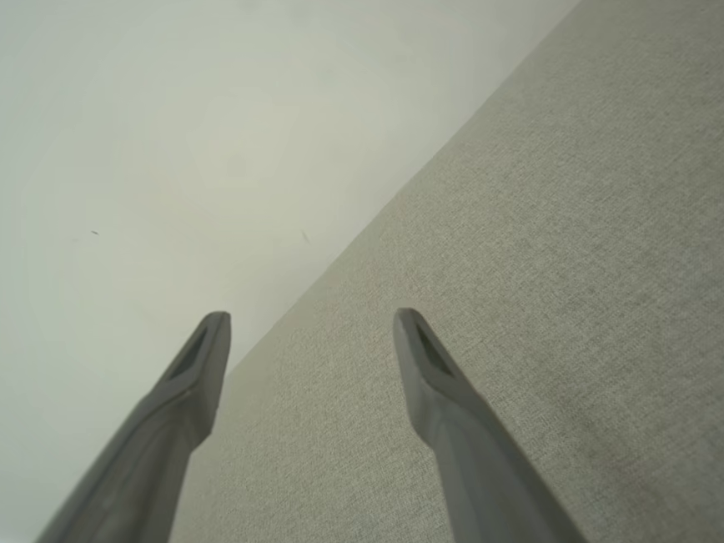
between pixel [253, 529] and pixel [67, 33] which is further from camera
(1) pixel [253, 529]
(2) pixel [67, 33]
(2)
how far away is pixel [708, 52] from the camera in this shot
(1) 46.0 cm
(2) 23.3 cm
(2)
Pixel [659, 407] from pixel [708, 52], distance?
(1) 19.9 cm
(2) 27.9 cm
(3) 54.9 cm
(4) 39.2 cm
(1)
Estimate the real-world distance between pixel [88, 268] and pixel [67, 33].
(1) 32.4 cm
(2) 12.0 cm
(3) 19.7 cm
(1)
